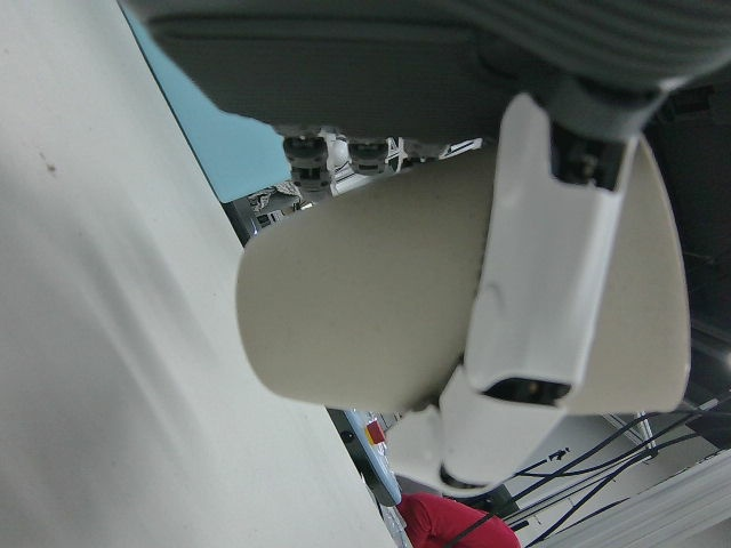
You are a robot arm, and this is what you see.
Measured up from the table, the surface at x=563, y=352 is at 0.119 m.
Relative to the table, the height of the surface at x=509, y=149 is 0.123 m.
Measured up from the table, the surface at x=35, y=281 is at 0.000 m.
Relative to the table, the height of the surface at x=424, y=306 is 0.105 m.
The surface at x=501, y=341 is 0.112 m above the table.
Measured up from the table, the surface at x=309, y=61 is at 0.103 m.
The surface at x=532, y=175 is 0.124 m above the table.
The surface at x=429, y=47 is 0.118 m above the table.
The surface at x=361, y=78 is 0.109 m above the table.
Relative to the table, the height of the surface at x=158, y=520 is 0.000 m.
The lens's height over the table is 0.096 m.
